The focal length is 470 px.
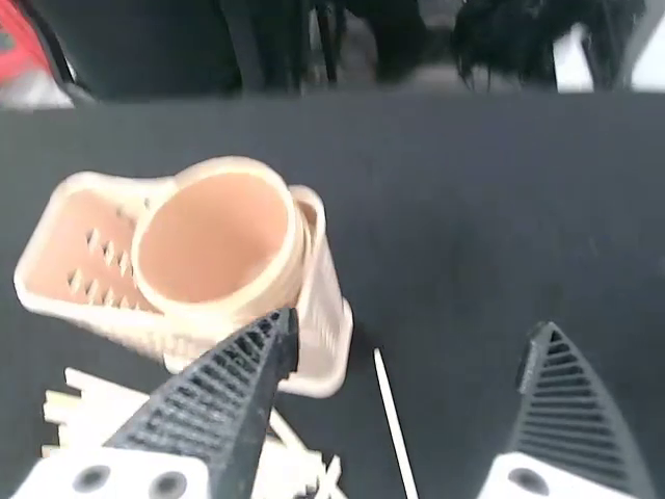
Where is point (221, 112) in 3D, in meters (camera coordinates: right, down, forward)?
(-0.101, -0.125, 0.455)

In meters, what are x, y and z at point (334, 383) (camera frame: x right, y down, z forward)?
(0.005, 0.100, 0.336)

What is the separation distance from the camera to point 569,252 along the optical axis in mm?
344

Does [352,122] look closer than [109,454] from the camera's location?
No

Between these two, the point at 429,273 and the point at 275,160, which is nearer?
the point at 429,273

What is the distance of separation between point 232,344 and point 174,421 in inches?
0.97

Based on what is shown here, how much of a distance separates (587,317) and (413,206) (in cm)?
14.6

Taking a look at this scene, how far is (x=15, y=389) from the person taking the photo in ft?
1.229

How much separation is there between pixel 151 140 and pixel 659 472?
0.473 m

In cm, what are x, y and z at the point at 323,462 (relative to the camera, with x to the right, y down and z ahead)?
(-0.2, 14.6, 31.6)

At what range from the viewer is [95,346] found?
37.7 centimetres

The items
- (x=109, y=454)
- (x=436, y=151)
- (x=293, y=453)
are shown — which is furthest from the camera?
(x=436, y=151)

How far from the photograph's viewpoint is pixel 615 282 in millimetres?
330

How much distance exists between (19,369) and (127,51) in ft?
1.610

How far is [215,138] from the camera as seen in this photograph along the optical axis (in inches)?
17.48

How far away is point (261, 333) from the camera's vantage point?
0.117 metres

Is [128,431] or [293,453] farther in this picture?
[293,453]

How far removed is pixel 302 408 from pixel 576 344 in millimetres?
191

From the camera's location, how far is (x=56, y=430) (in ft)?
1.165

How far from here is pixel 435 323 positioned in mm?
340

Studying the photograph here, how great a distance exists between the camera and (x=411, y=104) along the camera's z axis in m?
0.418

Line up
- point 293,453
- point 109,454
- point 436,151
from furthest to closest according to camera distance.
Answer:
point 436,151 → point 293,453 → point 109,454

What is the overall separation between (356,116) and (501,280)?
189 mm
